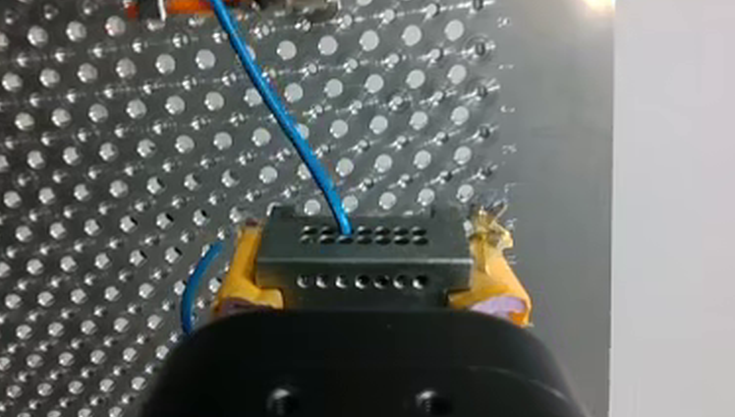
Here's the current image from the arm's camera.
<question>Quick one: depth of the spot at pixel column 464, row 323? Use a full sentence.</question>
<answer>The spot at pixel column 464, row 323 appears at a camera distance of 8.6 cm.</answer>
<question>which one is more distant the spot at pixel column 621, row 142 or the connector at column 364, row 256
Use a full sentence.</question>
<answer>Between the spot at pixel column 621, row 142 and the connector at column 364, row 256, the object deeper in the scene is the spot at pixel column 621, row 142.</answer>
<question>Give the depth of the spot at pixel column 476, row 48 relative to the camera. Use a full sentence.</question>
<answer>The estimated depth of the spot at pixel column 476, row 48 from the camera is 28.1 cm.</answer>
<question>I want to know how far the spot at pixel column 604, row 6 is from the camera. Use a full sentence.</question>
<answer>In camera coordinates, the spot at pixel column 604, row 6 has a depth of 27.3 cm.</answer>
